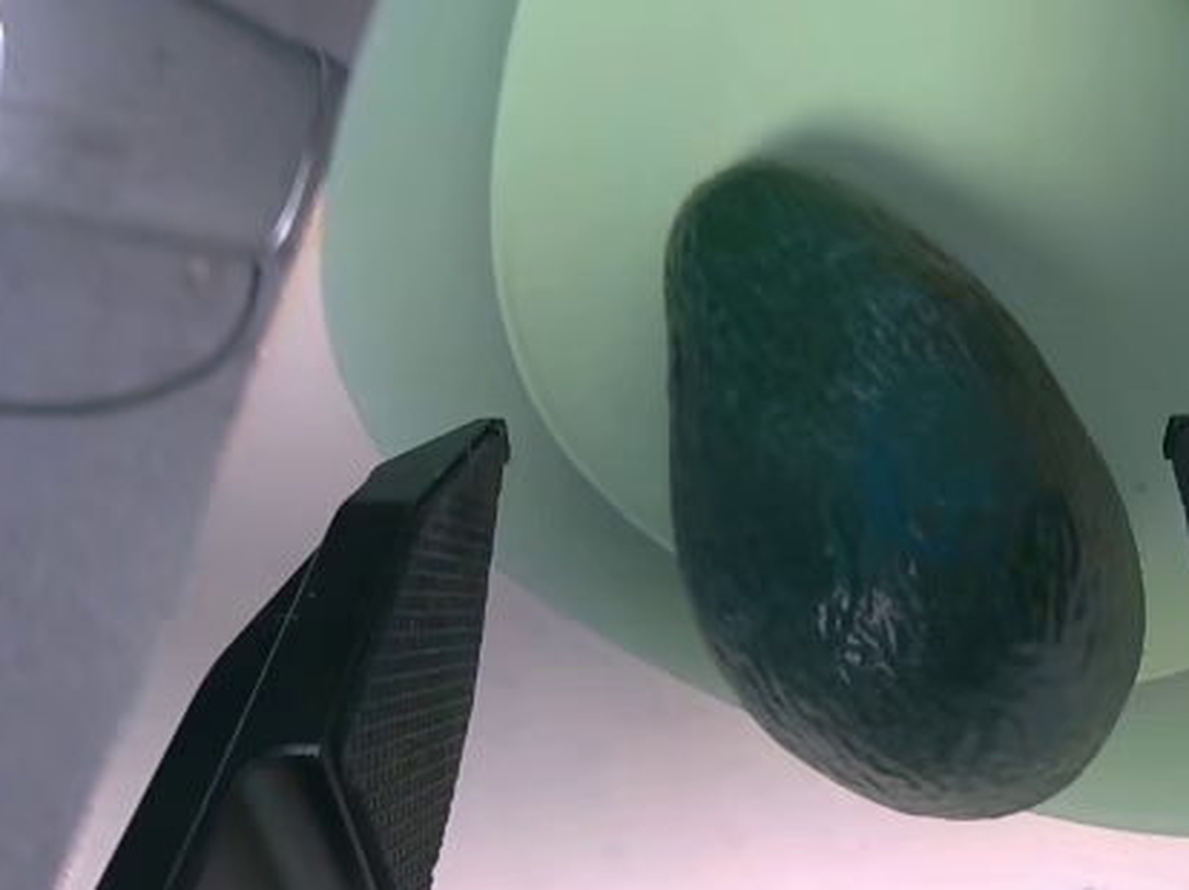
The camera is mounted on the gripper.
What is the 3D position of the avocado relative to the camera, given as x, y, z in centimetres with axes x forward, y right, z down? (12.1, 1.8, 1.9)
